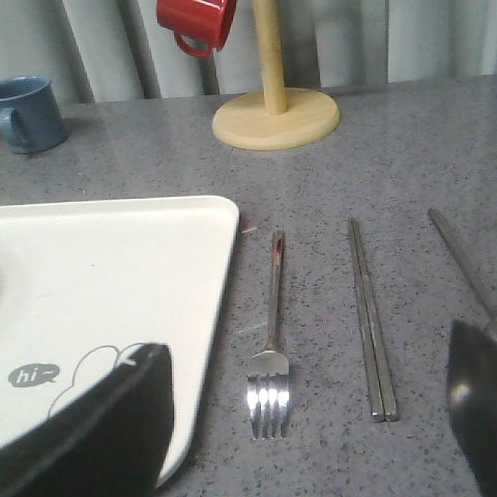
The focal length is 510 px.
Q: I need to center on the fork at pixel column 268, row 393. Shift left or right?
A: Left.
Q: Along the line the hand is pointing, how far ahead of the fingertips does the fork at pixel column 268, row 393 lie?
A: 14.4 cm.
